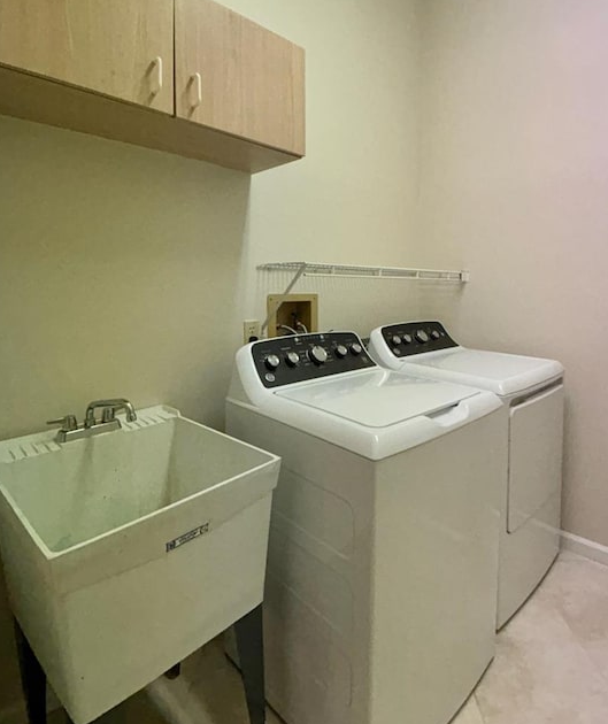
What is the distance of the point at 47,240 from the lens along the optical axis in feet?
4.37

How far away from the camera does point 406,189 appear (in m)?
2.52

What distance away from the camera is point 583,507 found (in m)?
2.10

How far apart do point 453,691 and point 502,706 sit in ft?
0.69

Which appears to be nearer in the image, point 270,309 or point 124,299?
point 124,299

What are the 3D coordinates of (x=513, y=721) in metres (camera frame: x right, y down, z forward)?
(0.62, 1.06, 1.33)

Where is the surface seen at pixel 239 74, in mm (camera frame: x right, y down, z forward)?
(-179, -809, 1293)

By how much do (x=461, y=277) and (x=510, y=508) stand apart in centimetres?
129

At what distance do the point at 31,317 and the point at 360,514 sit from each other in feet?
3.44

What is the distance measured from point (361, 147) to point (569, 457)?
1790 millimetres

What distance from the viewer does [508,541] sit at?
1632mm

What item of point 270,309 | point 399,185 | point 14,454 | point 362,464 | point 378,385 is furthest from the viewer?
point 399,185

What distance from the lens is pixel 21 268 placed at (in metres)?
1.30

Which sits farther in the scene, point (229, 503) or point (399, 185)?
point (399, 185)

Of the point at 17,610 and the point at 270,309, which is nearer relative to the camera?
the point at 17,610

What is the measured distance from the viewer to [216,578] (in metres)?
1.05

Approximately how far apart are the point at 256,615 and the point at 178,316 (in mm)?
968

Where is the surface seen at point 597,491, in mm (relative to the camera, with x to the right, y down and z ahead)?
(1349, 595, 2057)

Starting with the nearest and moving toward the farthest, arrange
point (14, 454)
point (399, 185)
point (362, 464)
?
point (362, 464), point (14, 454), point (399, 185)

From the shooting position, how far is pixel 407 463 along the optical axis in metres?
1.06

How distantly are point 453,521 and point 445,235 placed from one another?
1.75 m

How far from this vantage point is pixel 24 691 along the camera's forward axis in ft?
4.23

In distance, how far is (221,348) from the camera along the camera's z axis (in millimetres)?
1740
